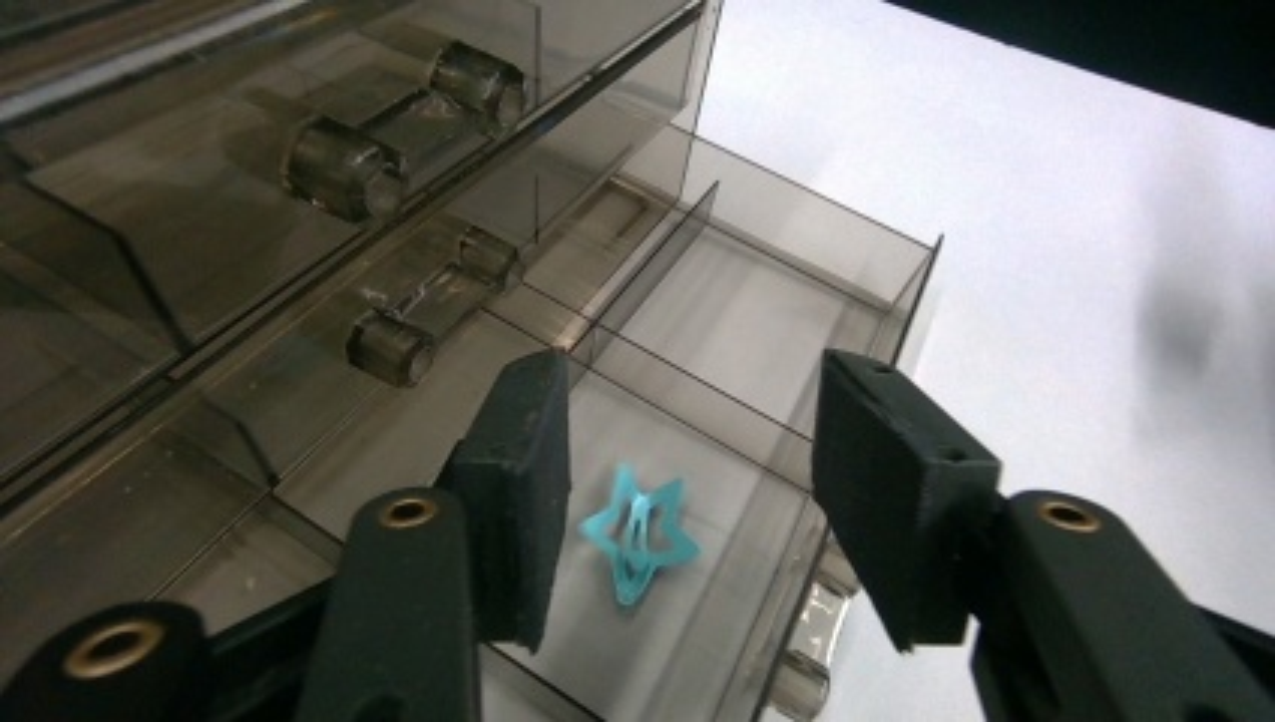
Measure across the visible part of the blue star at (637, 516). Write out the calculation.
Actual size ≈ 2.3 cm
Endpoints: (616, 477), (664, 567)
Size in pixels = √((664 - 616)² + (567 - 477)²) = 102 px
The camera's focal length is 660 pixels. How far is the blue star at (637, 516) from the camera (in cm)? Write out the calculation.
Distance = focal length × actual size / size in pixels = 660 × 2.3 / 102 = 14.9 cm
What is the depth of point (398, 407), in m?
0.156
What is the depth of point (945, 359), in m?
0.193
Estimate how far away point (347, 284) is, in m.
0.096
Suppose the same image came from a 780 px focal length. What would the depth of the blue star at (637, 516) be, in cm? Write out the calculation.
Distance = focal length × actual size / size in pixels = 780 × 2.3 / 102 = 17.6 cm
